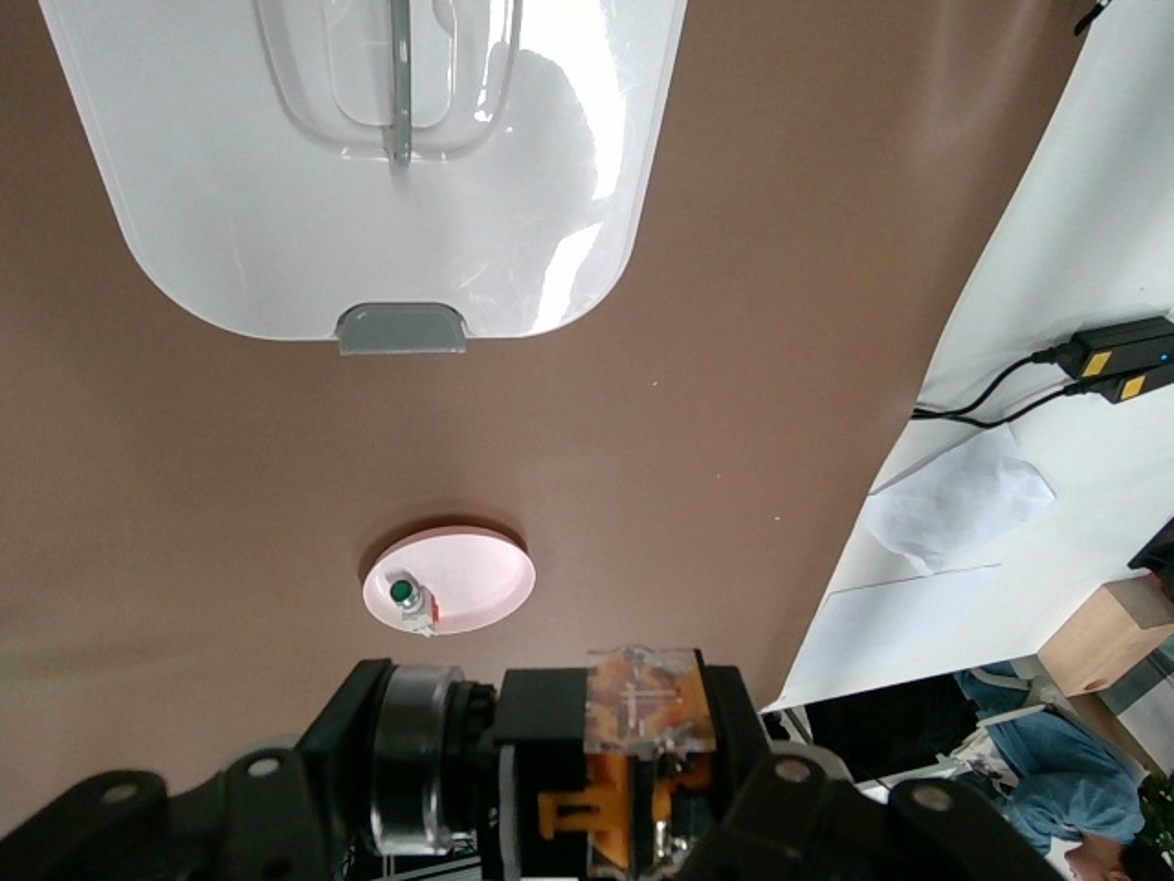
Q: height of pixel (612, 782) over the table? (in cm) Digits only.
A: 42.4
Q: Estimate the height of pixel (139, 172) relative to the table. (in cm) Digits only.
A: 15.0
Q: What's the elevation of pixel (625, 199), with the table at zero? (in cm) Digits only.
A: 14.9
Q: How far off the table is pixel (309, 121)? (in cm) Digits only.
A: 15.0
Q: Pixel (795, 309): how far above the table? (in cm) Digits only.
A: 0.0
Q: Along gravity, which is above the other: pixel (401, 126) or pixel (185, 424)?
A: pixel (401, 126)
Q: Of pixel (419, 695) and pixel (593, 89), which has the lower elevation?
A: pixel (593, 89)
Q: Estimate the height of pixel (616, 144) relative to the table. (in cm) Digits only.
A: 14.9
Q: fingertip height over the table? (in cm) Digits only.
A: 39.6
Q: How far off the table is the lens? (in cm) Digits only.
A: 46.5
